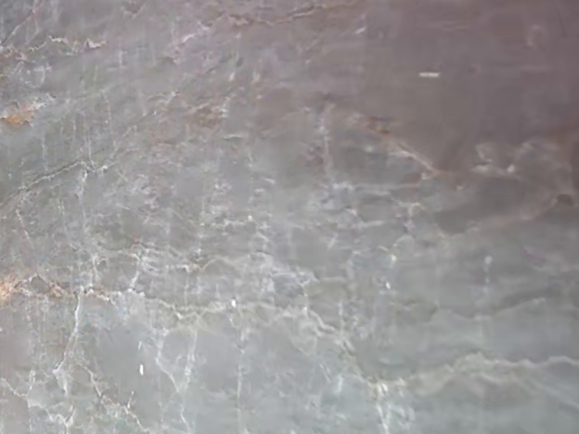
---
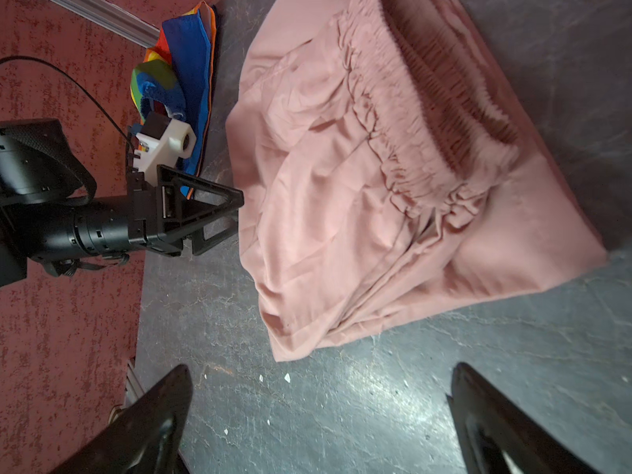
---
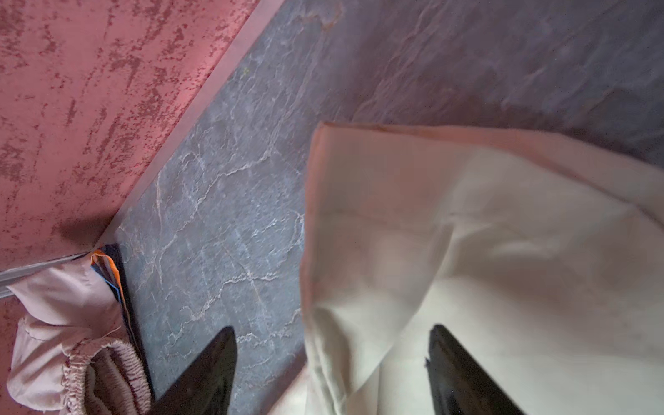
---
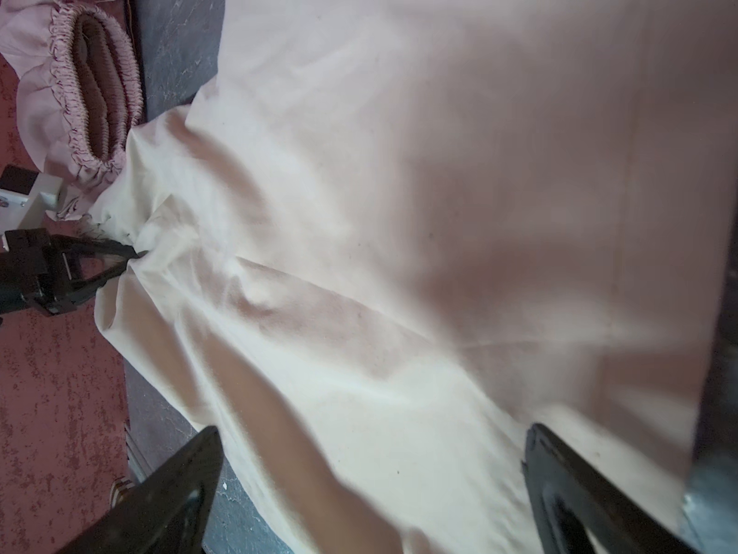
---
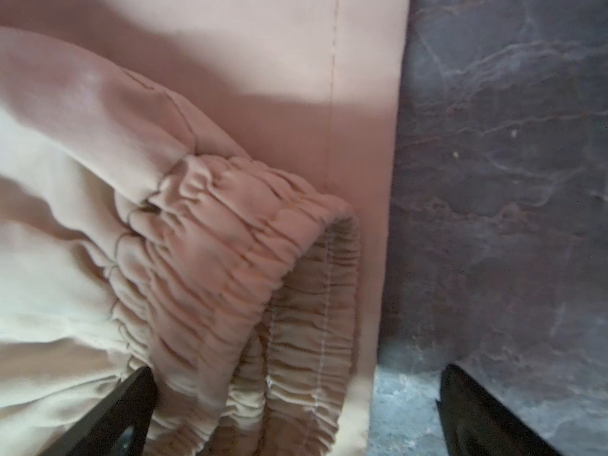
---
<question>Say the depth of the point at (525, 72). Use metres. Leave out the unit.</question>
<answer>0.096</answer>
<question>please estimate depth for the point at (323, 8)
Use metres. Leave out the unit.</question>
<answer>0.092</answer>
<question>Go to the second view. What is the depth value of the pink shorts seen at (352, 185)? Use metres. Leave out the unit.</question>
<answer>0.199</answer>
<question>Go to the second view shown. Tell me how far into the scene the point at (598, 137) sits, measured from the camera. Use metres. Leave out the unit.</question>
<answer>0.138</answer>
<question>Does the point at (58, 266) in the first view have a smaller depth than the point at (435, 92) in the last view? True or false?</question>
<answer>False</answer>
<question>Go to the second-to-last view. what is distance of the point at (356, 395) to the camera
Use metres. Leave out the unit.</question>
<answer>0.158</answer>
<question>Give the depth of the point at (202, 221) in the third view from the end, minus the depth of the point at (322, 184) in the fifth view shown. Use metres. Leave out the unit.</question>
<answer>0.136</answer>
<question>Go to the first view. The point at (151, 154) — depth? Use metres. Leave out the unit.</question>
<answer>0.260</answer>
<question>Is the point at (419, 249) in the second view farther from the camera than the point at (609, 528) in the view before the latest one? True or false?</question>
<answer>True</answer>
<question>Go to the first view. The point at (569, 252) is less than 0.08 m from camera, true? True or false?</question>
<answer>False</answer>
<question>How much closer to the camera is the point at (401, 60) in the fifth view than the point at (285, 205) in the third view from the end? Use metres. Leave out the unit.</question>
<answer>0.073</answer>
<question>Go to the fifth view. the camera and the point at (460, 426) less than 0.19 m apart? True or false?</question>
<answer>True</answer>
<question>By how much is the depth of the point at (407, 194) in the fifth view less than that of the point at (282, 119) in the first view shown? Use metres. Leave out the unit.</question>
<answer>0.131</answer>
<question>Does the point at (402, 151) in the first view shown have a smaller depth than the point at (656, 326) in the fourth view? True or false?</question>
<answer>False</answer>
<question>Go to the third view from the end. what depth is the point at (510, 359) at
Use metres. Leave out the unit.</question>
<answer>0.105</answer>
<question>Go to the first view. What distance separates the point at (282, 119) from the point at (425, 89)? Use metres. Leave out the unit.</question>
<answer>0.053</answer>
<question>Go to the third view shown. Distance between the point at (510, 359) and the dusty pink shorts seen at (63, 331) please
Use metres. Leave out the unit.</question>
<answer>0.476</answer>
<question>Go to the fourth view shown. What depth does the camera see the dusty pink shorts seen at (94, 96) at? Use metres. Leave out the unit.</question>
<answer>0.328</answer>
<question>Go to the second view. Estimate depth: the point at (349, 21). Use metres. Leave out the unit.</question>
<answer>0.197</answer>
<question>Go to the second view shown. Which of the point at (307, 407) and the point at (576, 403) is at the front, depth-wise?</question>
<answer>point at (576, 403)</answer>
